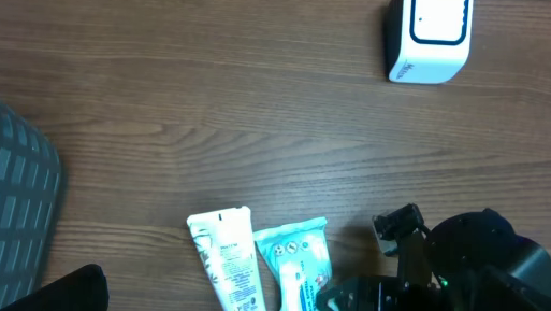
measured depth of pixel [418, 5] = 41.2 cm
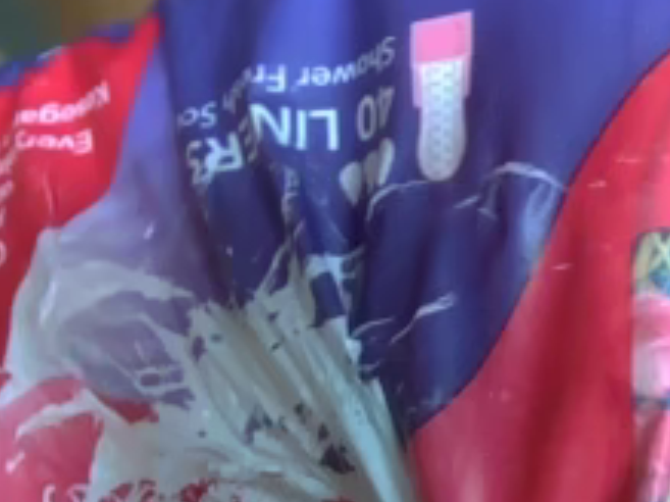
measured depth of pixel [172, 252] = 11.7 cm
